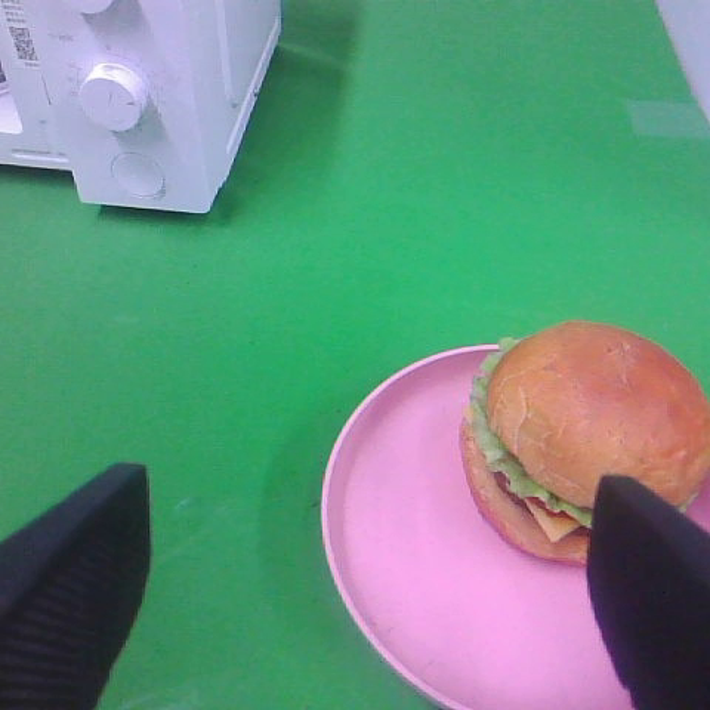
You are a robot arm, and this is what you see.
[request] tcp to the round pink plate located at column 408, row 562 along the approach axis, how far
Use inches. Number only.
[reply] 7.9
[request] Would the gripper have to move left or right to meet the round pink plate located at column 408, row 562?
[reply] right
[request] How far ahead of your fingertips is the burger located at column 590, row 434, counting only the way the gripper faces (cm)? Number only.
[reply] 17.2
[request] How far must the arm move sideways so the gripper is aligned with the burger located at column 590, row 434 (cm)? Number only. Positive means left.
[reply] -9.2
